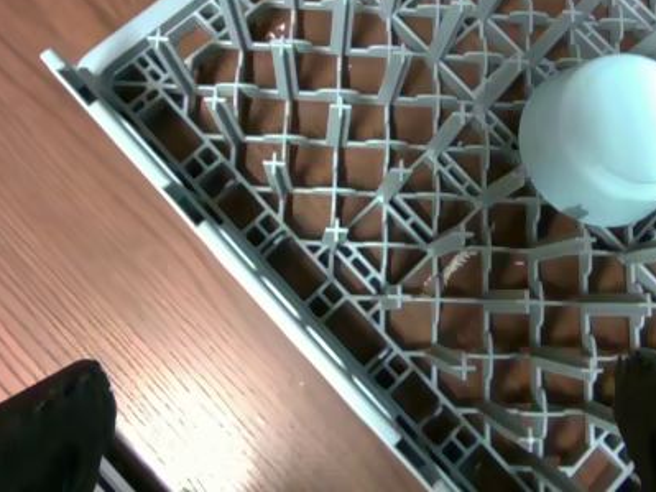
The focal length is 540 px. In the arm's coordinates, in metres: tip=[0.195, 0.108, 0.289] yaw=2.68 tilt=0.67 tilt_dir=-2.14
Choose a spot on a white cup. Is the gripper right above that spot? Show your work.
White cup: pixel (612, 124)
Where the gripper would land: (318, 336)
Offset right in the image ~ 0.178 m
Offset up in the image ~ 0.128 m
Image right, in the arm's axes = (cos(yaw), sin(yaw)) = (cos(2.68), sin(2.68)) = (-0.895, 0.445)
Image up, in the arm's axes = (-sin(yaw), cos(yaw)) = (-0.445, -0.895)
Move = offset right * image right + offset up * image up = 0.178 * (-0.895, 0.445) + 0.128 * (-0.445, -0.895) = (-0.216, -0.035) m
Target = tip + move = (0.195, 0.108) + (-0.216, -0.035) = (-0.021, 0.073) m
Length of the move = sqrt((-0.216)**2 + (-0.035)**2) = 0.219 m
Lined up (within 0.02 m)? 0.219 >= 0.02, so no
